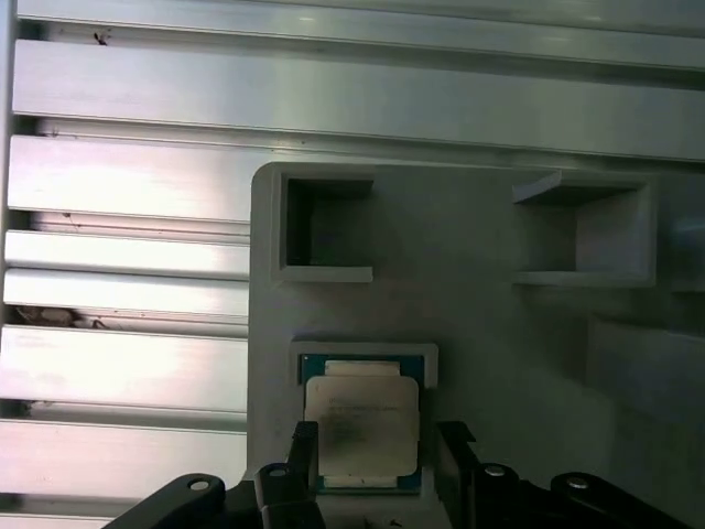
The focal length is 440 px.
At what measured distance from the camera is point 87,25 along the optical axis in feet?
0.60

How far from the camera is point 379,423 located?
16.4 cm

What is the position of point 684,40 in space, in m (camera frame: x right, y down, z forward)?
(0.145, -0.100, 0.187)

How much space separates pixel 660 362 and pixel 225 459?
16.8 centimetres

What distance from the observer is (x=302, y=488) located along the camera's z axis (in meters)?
0.10

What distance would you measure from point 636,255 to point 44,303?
0.751ft

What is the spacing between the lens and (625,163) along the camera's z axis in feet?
0.62

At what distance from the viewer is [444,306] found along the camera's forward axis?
0.18 meters

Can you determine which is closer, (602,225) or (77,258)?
(602,225)

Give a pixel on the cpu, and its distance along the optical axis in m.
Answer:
(361, 430), 0.164 m

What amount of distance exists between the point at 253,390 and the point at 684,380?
0.491 ft

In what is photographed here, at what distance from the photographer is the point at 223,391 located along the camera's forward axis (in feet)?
0.60

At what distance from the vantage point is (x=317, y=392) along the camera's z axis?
0.16m

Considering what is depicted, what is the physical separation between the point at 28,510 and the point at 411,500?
0.533 feet

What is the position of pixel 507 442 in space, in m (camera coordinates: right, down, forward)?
(0.065, 0.072, 0.181)

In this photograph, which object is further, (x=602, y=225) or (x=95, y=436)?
(x=95, y=436)

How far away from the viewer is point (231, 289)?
0.602ft
